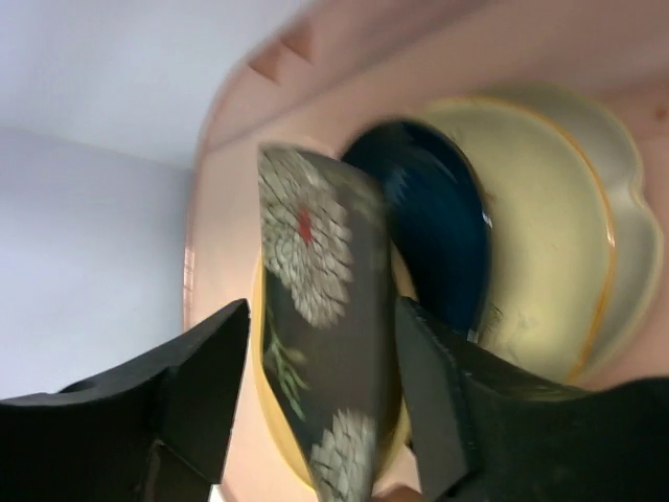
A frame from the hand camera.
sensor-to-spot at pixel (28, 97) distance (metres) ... 0.55
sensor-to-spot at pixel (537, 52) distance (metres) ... 0.30
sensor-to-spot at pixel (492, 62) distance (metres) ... 0.33
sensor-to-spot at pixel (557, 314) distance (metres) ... 0.18
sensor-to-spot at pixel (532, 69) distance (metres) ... 0.30
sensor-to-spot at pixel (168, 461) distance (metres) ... 0.08
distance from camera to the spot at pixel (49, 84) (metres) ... 0.52
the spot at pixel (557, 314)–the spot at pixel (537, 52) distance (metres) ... 0.21
